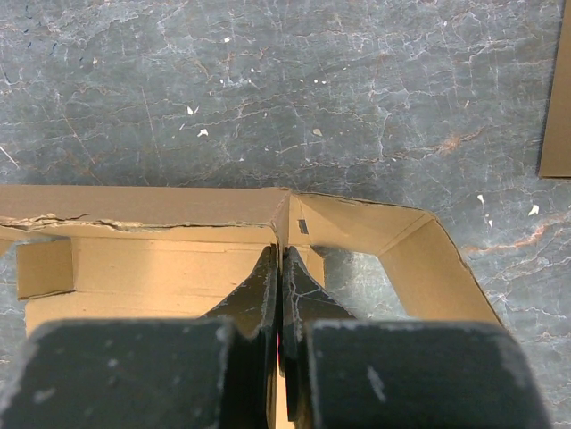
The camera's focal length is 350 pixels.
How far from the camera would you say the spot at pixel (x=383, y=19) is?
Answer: Depth: 30.8cm.
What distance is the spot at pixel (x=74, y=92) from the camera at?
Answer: Somewhere near 35.2cm.
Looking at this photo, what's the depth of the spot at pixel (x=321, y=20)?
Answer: 31.5cm or so.
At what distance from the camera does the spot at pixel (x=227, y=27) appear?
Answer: That's 32.6cm.
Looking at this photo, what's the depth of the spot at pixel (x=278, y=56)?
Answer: About 32.3cm from the camera.
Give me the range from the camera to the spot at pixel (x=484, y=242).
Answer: It's about 31.9cm away.
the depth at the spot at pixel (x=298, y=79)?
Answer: Somewhere near 32.3cm.
